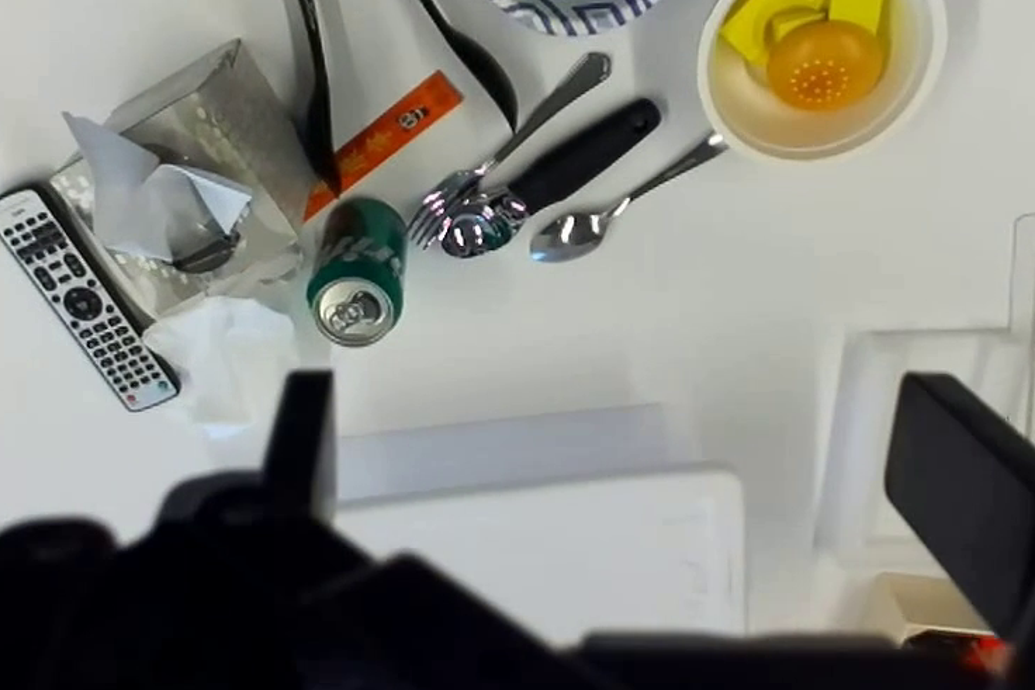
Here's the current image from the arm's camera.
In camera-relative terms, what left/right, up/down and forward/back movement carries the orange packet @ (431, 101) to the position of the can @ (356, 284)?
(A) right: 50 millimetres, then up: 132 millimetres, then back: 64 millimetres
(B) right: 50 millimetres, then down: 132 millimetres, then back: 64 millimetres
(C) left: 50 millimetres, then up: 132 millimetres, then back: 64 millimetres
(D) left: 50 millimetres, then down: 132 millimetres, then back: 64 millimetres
(D)
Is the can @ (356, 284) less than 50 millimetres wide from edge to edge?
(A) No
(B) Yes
(A)
